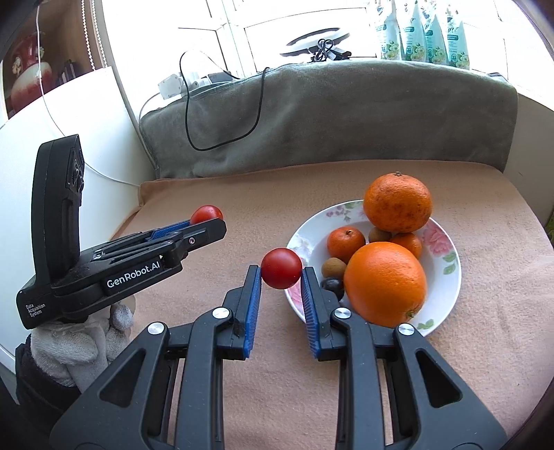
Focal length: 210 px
If I stand where the camera is, which way do I move my hand to go from the small round red tomato @ <281, 264> to the smooth oval orange @ <385, 281>, right or left? Right.
Which side of the smooth oval orange @ <385, 281> do I nudge, left or right, so it ends up farther from the middle of the image? Left.
